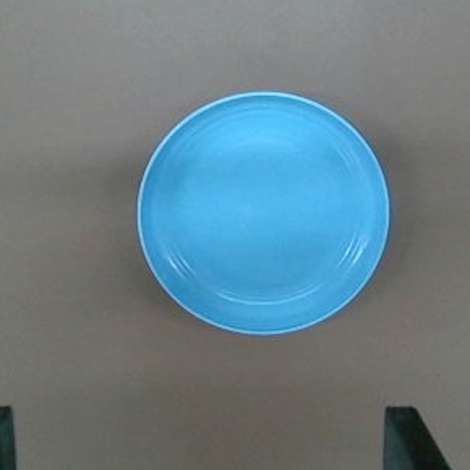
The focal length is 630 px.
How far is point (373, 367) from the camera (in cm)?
54.7
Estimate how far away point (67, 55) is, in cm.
49.1
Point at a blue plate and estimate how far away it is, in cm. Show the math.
Pixel: (261, 200)
Edges: (138, 213), (388, 213)
Apparent size = 388 − 138 = 250 px
Actual size ≈ 19.6 cm
Distance from the camera = focal length × actual size ÷ apparent size = 630 × 19.6 ÷ 250 = 49.4 cm
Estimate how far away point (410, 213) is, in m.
0.517
